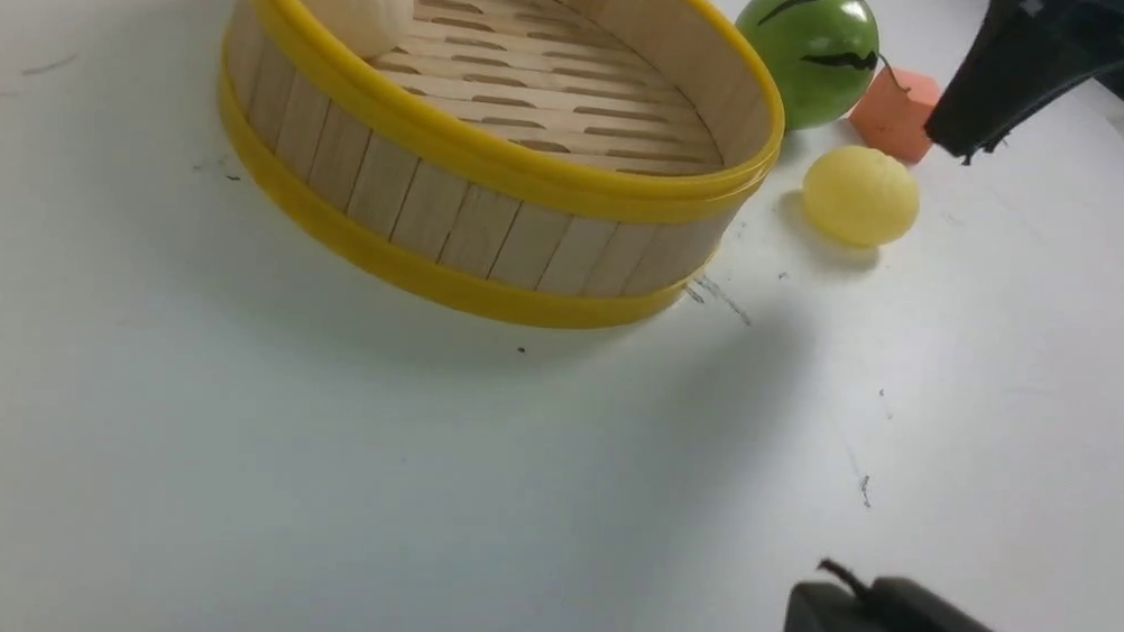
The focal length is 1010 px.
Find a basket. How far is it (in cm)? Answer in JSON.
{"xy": [453, 227], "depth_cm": 35.2}
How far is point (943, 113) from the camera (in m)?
0.418
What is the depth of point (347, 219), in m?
0.363
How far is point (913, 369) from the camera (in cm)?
45.9
